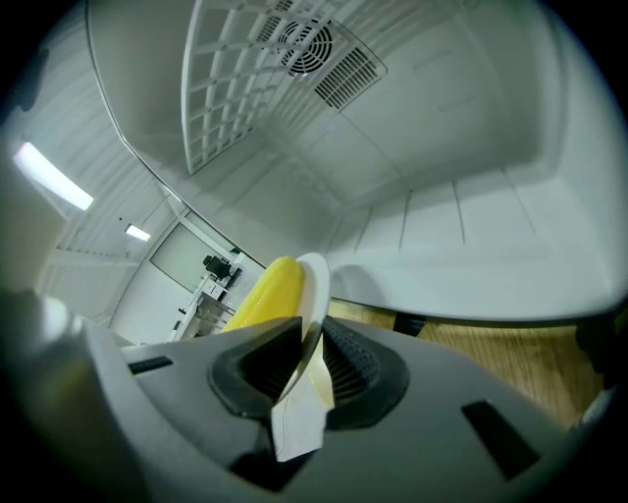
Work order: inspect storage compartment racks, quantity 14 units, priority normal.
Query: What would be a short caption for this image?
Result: Gripper holding items by an open white compartment
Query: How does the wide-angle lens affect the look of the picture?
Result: The view is strongly curved, with dark, rounded corners around the edges.
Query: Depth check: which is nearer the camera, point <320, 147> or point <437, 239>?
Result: Point <437, 239>.
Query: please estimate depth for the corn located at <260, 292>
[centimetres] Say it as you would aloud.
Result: Thirteen centimetres.
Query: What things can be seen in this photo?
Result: A gripper holding a white plate-like item and a yellow corn-like object, a pale compartment with a white rack and vents, ceiling lights, and a wood-look floor.
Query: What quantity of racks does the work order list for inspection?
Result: 14 units
